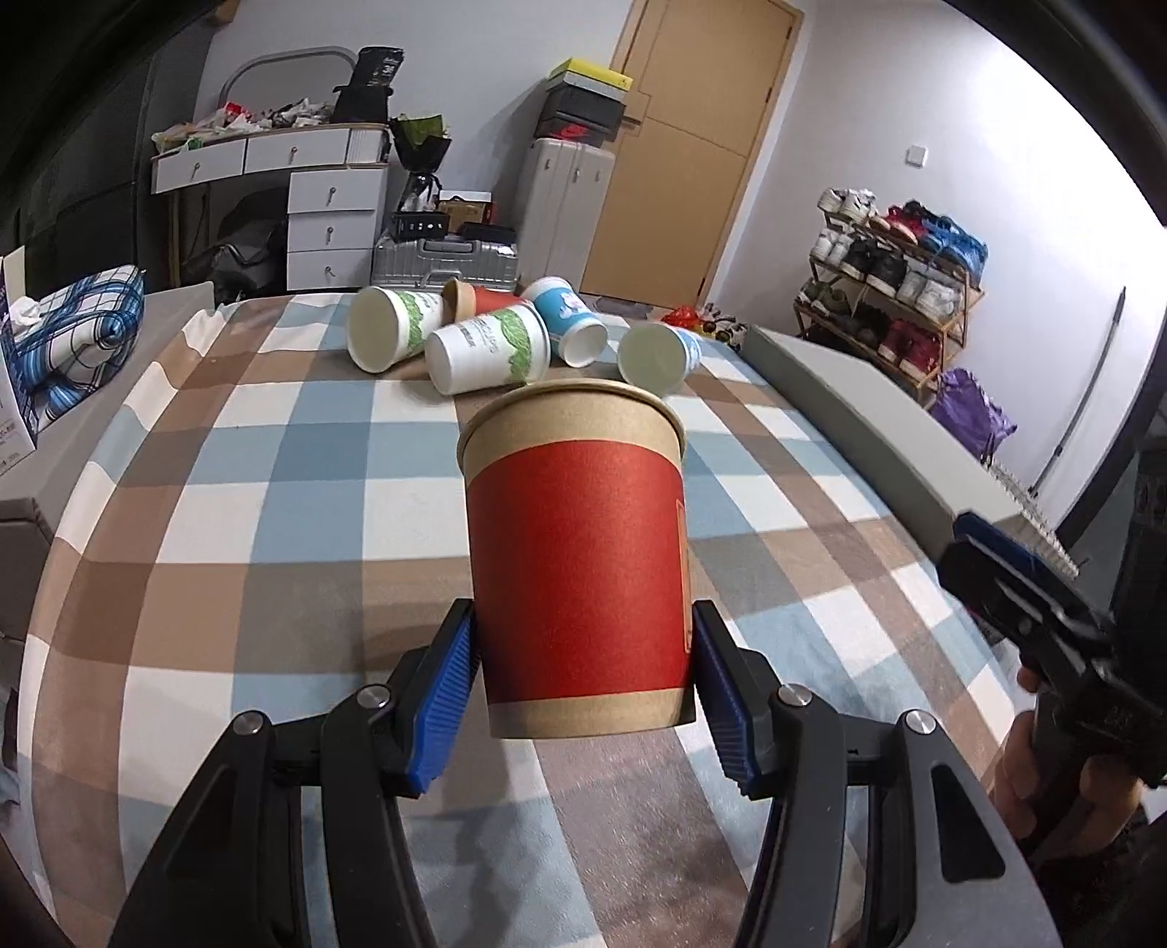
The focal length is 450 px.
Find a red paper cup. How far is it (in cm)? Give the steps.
Pixel: (573, 465)
Endpoints: (471, 564), (686, 550)
Span in pixels = √((686 − 471)² + (564 − 550)²) = 215 px
Real span ≈ 5.2 cm
Depth = focal length × real span ÷ span in pixels = 450 × 5.2 ÷ 215 = 10.9 cm
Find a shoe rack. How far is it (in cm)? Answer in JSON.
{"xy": [954, 334], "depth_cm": 98.5}
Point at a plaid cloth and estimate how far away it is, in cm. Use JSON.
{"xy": [261, 534], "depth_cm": 18.8}
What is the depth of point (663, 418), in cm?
11.5
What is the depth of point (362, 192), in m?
1.091
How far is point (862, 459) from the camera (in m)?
0.426
